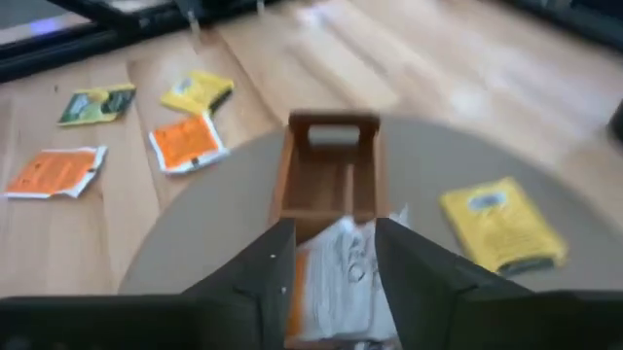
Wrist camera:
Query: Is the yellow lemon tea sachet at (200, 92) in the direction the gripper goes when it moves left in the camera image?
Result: Yes
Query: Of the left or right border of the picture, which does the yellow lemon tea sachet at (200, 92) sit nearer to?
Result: Left
